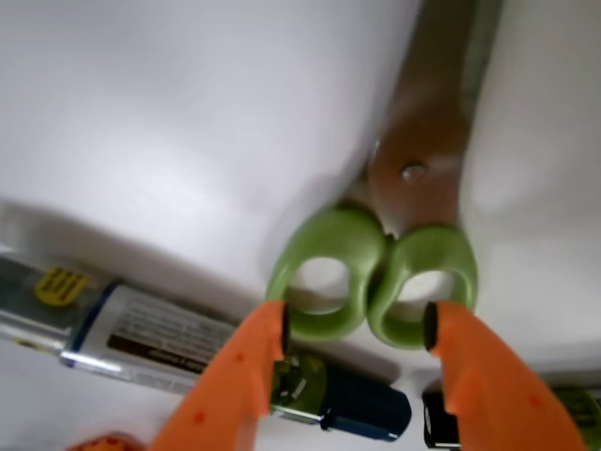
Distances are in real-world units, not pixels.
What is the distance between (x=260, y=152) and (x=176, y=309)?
49mm

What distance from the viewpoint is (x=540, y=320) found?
9.1cm

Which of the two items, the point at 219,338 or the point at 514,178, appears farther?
the point at 219,338

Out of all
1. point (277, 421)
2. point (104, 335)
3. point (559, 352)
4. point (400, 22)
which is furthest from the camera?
point (277, 421)

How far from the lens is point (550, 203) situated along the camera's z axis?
6.7cm

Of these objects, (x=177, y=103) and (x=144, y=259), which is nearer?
(x=177, y=103)

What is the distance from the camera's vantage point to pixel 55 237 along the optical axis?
79mm

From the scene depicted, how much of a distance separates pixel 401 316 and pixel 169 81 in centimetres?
7.8

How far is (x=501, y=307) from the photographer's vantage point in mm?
88

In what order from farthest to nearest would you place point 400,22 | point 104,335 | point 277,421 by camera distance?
point 277,421, point 104,335, point 400,22

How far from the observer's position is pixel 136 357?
0.246ft

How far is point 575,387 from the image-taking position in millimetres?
113

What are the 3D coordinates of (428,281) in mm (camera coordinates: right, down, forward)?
(30, 13, 82)

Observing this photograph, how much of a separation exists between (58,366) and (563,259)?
0.17 m

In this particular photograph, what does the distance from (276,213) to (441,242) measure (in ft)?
0.12

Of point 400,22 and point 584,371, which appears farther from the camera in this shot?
point 584,371

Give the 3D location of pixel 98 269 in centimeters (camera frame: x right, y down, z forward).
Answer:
(-5.6, 1.0, 8.5)

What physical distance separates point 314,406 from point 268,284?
3.9 centimetres

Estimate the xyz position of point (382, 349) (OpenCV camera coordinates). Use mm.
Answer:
(23, 38, 103)

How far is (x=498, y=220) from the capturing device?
0.231 feet

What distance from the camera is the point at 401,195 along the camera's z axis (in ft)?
0.21

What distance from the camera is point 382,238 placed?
0.07 m

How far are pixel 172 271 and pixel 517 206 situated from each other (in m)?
0.08
